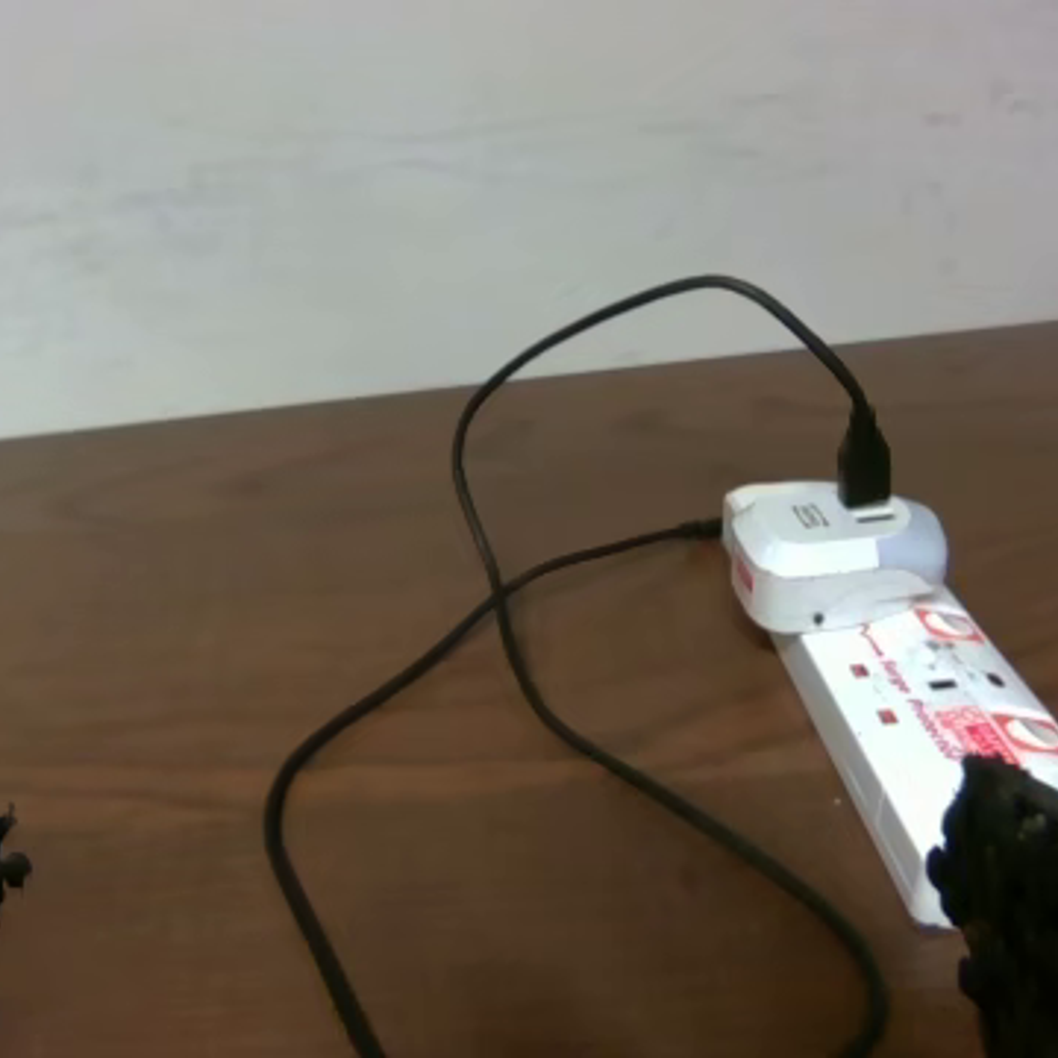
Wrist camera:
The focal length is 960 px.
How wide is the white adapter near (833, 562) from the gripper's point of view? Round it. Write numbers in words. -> Three inches
